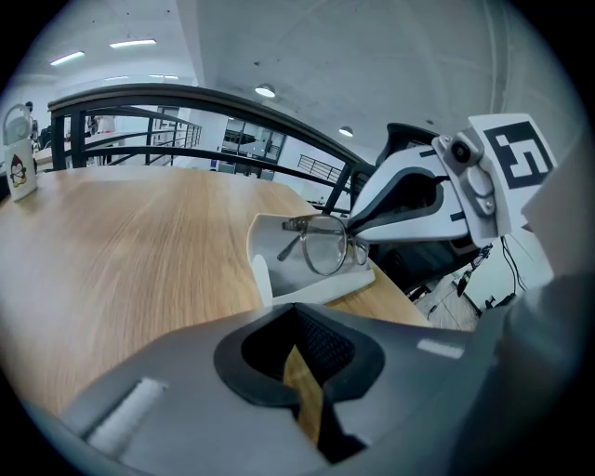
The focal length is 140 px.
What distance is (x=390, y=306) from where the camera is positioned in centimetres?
16.5

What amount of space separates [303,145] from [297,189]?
7.381 ft

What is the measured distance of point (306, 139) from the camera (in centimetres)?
59.1

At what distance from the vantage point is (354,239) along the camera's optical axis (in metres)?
0.13

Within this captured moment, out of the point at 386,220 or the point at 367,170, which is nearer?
the point at 386,220

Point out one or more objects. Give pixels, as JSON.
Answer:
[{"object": "railing", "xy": [185, 98]}]

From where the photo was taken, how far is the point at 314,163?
6403 millimetres

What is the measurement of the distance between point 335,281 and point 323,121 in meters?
7.06

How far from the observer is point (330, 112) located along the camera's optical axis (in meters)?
4.32

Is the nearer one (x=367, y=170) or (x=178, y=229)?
(x=178, y=229)

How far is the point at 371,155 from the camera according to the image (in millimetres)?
4455

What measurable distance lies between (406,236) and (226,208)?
0.845ft

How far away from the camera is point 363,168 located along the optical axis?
1.464 ft

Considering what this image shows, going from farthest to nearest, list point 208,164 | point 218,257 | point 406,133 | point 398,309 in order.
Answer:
point 208,164 → point 406,133 → point 398,309 → point 218,257

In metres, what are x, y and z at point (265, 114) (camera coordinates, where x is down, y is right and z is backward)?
(-0.461, -0.107, -0.446)

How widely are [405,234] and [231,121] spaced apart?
756.9 centimetres

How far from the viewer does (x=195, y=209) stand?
0.648 ft

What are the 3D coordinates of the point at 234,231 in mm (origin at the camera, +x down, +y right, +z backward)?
(-3, -83, -191)
